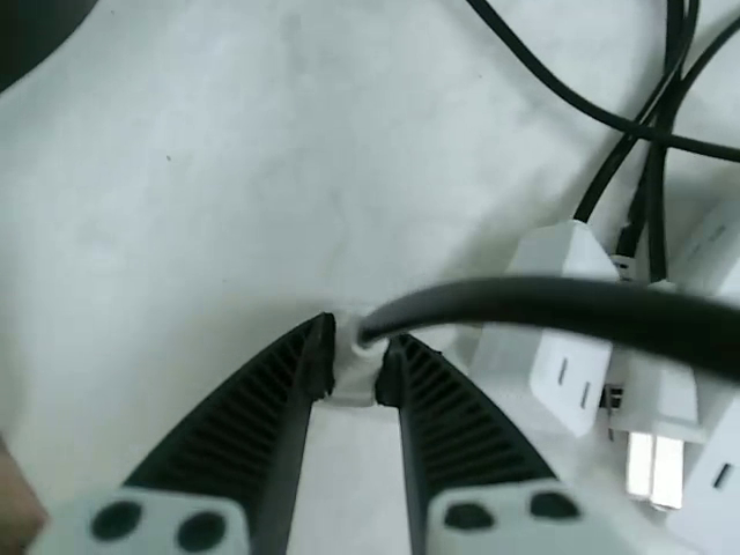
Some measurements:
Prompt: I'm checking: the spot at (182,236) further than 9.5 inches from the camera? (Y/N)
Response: N

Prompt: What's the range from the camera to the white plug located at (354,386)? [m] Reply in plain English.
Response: From the viewpoint of this photo, the white plug located at (354,386) is 0.128 metres away.

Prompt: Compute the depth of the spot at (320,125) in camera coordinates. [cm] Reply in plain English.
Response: Looking through the camera, the spot at (320,125) is about 14.4 centimetres away.

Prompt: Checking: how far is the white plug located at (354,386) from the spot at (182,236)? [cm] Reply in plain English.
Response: Going straight from the white plug located at (354,386) to the spot at (182,236) covers 6.3 centimetres.

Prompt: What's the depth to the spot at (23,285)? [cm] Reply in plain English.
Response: The estimated depth of the spot at (23,285) from the camera is 14.8 centimetres.

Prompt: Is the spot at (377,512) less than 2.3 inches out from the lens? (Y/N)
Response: N

